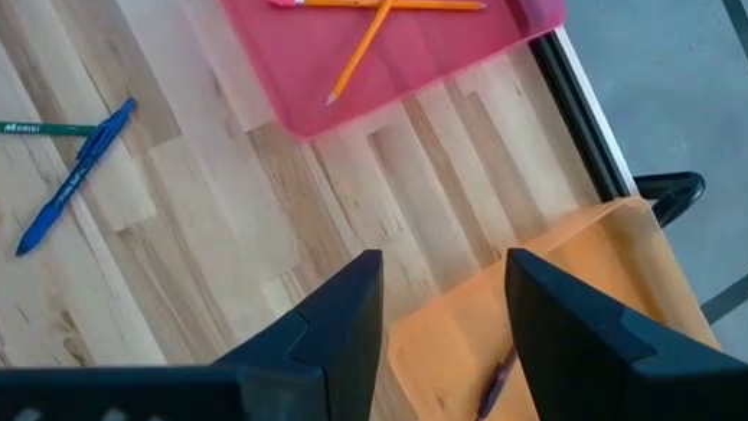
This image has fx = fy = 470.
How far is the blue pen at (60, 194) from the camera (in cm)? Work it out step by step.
True span: about 14.2 cm
Endpoints: (16, 255), (130, 99)
Apparent span = sqrt((130 - 16)^2 + (255 - 99)^2) = 193 px
Distance = focal length * true span / apparent span = 470 * 14.2 / 193 = 34.6 cm
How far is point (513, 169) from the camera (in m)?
0.44
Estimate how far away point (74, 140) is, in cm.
36.0
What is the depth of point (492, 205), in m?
0.44
